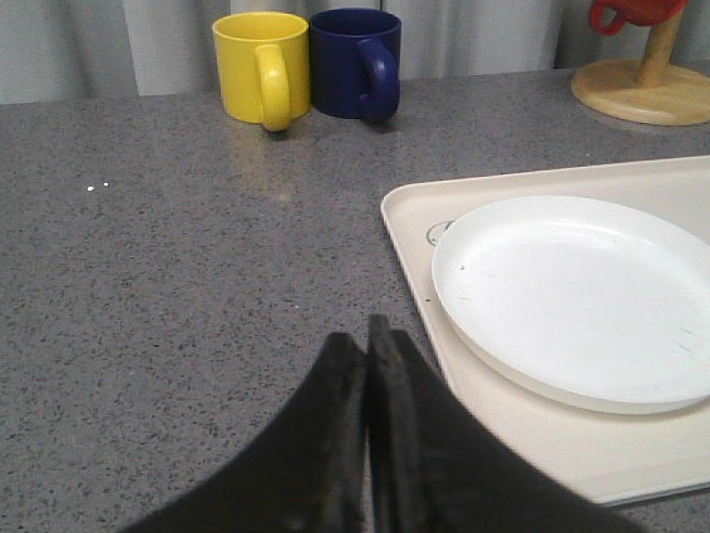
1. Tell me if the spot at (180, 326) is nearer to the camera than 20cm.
No.
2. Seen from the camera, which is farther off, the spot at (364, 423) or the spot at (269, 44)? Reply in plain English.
The spot at (269, 44) is further.
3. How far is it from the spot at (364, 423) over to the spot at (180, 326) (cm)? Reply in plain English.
I'd say 28.1cm.
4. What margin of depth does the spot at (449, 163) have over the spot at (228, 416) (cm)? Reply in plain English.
Looks like 20.5cm.
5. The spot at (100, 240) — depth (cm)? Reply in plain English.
It's roughly 43.6cm from the lens.
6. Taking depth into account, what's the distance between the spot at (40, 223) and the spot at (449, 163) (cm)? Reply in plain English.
The distance is about 32.1cm.
